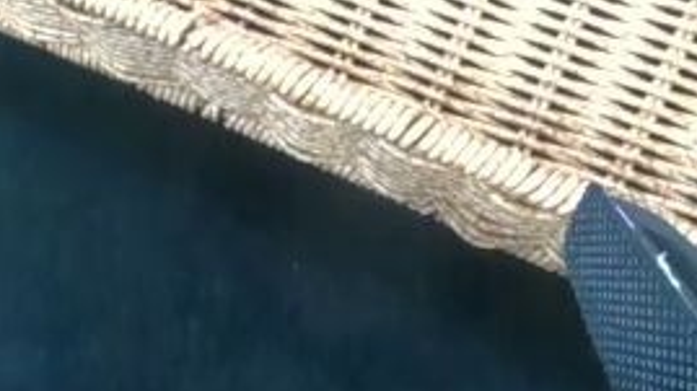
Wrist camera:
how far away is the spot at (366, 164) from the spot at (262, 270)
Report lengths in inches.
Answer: Straight line: 1.7in.
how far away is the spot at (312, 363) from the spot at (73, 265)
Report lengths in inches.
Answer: Straight line: 3.1in.
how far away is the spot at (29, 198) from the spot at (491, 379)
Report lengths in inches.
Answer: Straight line: 5.8in.
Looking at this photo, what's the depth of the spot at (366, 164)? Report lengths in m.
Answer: 0.233m, roughly.
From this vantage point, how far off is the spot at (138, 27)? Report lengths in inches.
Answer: The spot at (138, 27) sits about 7.5in away.
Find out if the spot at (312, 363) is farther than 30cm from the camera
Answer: No
